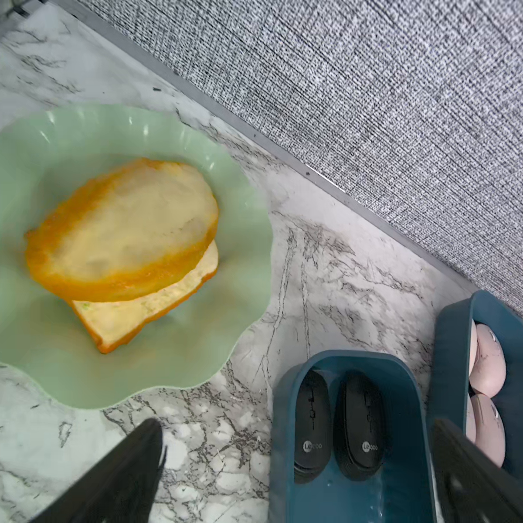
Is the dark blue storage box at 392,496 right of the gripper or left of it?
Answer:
right
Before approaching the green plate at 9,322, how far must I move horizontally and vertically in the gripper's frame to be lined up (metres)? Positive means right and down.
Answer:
-0.182, 0.028
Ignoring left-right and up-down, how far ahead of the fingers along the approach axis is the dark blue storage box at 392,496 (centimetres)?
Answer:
11.0
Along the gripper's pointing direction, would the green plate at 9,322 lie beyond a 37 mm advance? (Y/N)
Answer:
Y
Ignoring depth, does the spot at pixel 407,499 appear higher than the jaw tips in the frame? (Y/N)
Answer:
N
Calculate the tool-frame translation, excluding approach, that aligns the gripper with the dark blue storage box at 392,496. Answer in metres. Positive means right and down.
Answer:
0.109, 0.254
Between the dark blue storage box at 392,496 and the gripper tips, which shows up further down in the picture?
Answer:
the dark blue storage box at 392,496
